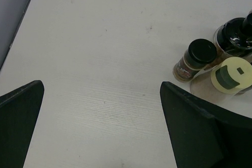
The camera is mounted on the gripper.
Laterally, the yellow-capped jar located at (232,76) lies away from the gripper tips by 6.8 inches to the right.
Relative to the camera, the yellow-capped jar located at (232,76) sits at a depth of 10.4 inches.
